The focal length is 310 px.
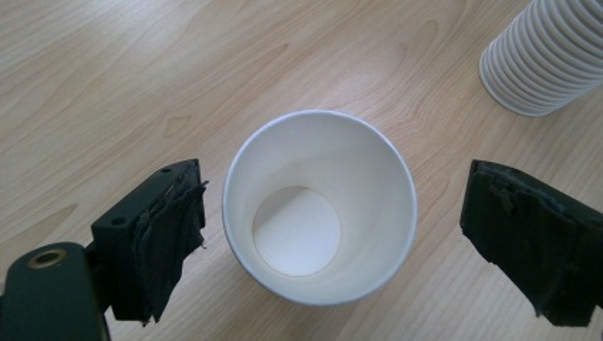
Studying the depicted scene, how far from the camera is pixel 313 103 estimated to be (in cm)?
21.9

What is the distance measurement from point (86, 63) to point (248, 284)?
183mm

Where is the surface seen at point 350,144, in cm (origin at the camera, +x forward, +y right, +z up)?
(13.4, 2.1, 1.2)

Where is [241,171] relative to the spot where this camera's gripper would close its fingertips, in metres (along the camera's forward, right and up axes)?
(0.008, -0.033, 0.002)

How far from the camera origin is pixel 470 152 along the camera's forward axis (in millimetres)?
221

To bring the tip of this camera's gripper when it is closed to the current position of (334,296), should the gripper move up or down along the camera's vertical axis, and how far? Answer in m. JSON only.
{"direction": "down", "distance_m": 0.041}

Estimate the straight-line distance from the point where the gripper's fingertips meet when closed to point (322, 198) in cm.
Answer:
8.4

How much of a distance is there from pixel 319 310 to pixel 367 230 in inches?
2.35

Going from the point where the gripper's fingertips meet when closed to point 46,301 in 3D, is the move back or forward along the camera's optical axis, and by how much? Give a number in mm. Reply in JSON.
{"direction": "back", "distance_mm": 60}

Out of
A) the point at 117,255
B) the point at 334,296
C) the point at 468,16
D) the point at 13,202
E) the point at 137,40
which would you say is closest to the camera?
the point at 117,255

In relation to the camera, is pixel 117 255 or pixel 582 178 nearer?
pixel 117 255

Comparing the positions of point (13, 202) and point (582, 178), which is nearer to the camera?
point (13, 202)

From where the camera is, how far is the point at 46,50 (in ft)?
0.679

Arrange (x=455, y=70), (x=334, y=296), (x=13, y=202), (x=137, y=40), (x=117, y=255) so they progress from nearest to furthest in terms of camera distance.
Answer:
(x=117, y=255)
(x=334, y=296)
(x=13, y=202)
(x=137, y=40)
(x=455, y=70)

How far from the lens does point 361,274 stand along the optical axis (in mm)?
120

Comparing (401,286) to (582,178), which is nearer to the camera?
(401,286)

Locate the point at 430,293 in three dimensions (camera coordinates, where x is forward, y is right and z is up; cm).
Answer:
(18.3, 7.7, -7.3)

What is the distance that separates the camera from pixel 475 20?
0.268 m

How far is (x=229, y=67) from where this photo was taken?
0.220 m

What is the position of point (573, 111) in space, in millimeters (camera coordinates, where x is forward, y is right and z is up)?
(246, 219, 48)

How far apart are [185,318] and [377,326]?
0.105 metres

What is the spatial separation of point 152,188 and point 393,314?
0.514 feet

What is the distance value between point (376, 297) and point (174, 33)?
0.740 ft

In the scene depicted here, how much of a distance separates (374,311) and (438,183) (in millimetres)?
94

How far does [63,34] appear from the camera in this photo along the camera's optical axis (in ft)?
0.697

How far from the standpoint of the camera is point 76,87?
0.657 feet

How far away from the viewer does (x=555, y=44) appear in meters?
0.189
